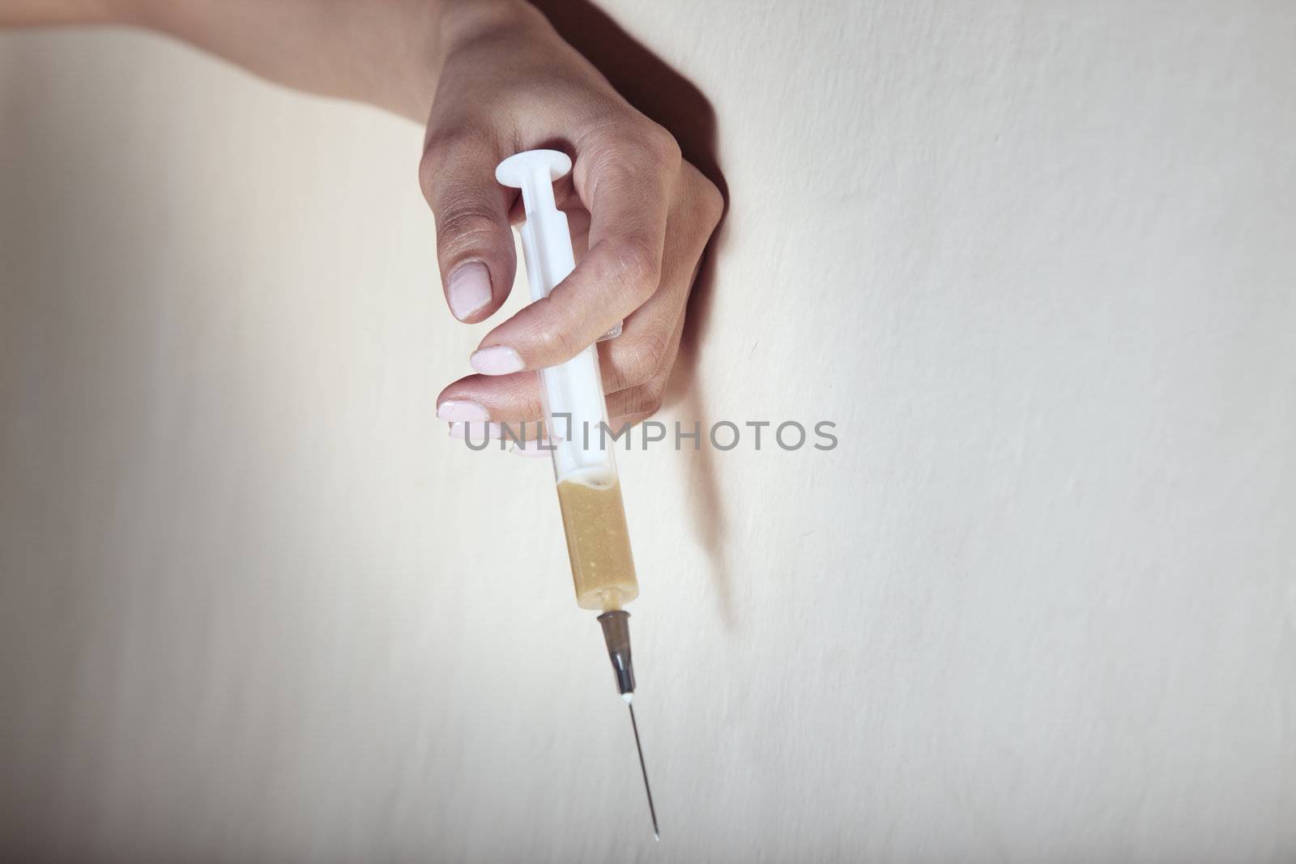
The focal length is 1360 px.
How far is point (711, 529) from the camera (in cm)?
36.4
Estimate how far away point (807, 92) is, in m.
0.332
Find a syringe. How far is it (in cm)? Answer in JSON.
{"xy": [578, 430], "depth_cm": 32.7}
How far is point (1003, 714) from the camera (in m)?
0.276
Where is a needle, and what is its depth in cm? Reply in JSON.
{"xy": [645, 772], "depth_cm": 31.3}
